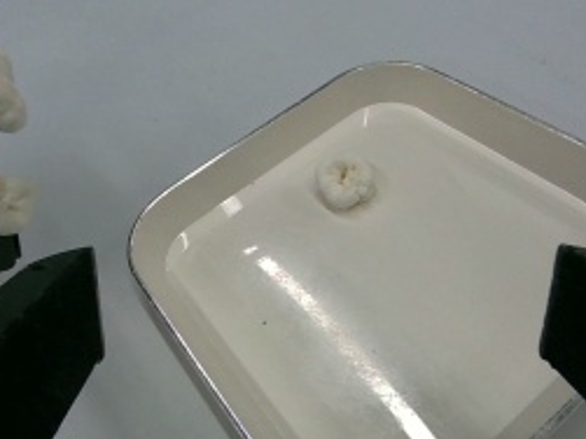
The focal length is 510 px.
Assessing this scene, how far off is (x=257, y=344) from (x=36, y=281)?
105 millimetres

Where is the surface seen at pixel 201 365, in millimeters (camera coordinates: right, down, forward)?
(-28, 45, 154)

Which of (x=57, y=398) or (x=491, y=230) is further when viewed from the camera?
(x=491, y=230)

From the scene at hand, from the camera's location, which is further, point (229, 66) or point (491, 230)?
point (229, 66)

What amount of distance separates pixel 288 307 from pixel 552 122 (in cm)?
13.3

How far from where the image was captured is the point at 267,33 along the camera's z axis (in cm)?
29.7

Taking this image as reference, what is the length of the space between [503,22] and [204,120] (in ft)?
0.520

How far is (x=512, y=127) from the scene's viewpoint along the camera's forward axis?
0.642ft

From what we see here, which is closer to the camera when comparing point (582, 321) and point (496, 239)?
point (582, 321)

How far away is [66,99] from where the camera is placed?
0.962ft

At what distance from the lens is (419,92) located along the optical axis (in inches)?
8.79

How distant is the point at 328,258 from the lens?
0.187 meters

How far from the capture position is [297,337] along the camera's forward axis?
0.555ft

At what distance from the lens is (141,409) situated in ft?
0.541

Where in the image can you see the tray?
(528, 117)

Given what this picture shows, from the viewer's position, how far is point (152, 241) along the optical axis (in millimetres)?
196

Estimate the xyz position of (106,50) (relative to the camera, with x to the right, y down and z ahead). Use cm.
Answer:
(-11.9, -10.8, 32.1)
